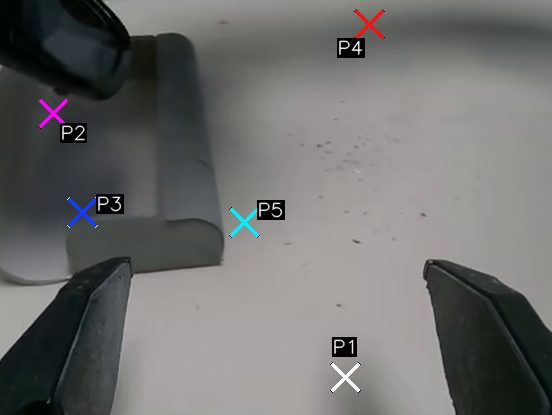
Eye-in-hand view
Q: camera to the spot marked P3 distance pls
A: 8.2 inches or so.
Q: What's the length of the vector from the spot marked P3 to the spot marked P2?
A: Roughly 3.1 inches.
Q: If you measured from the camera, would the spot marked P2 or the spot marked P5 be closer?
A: Looks like the spot marked P5.
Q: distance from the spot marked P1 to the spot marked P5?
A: roughly 3.0 inches
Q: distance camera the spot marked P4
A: It's about 14.0 inches away.
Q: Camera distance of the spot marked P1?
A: I'd say 6.3 inches.
